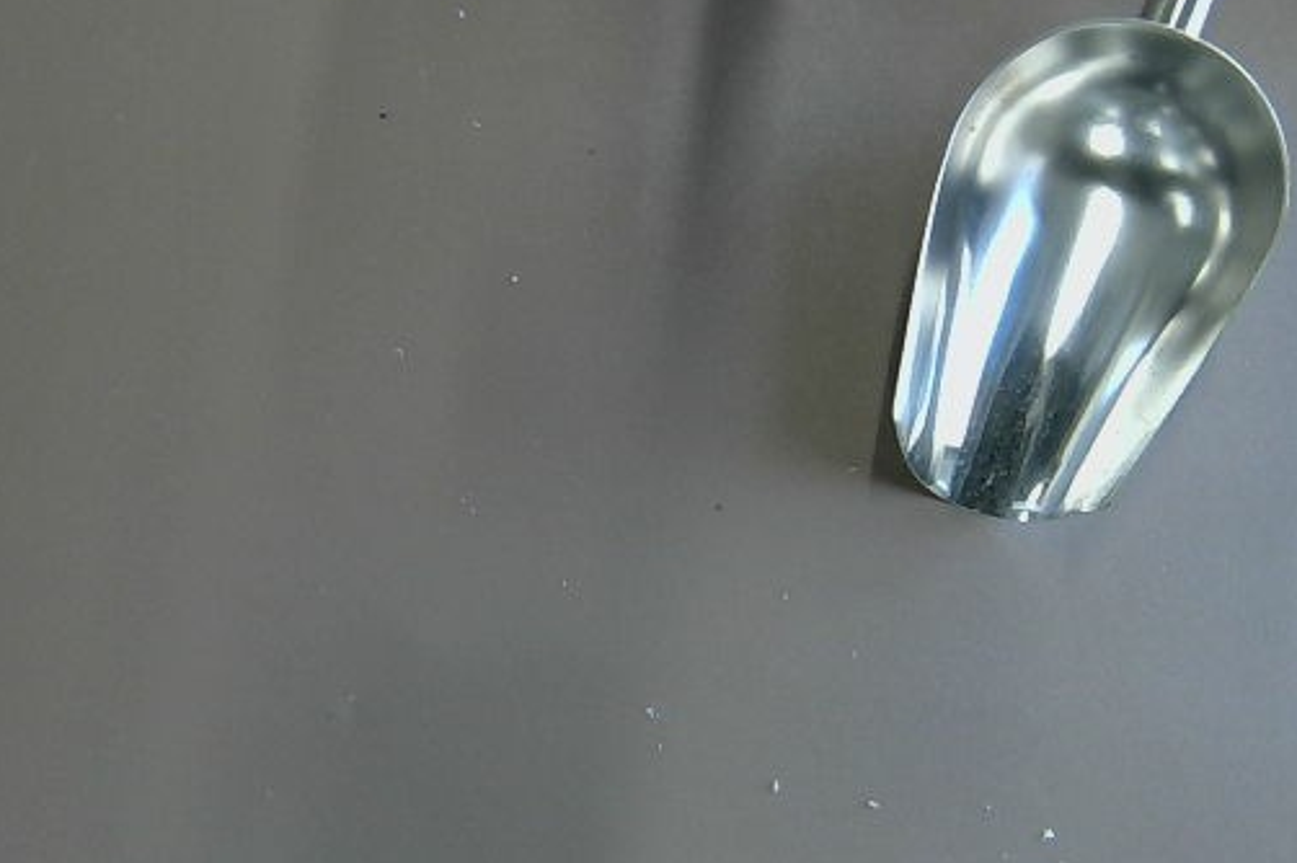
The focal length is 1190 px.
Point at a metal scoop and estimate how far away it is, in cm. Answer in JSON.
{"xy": [1114, 179], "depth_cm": 36.3}
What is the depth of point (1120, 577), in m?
0.365
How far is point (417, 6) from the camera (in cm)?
39.8
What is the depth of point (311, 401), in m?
0.374
